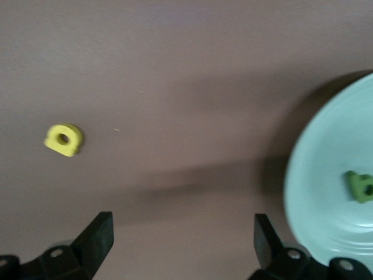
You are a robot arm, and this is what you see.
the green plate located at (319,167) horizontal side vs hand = Right.
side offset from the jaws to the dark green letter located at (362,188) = 15.8 cm right.
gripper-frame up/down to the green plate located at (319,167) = 2.1 cm up.
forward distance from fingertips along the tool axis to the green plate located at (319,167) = 5.3 cm.
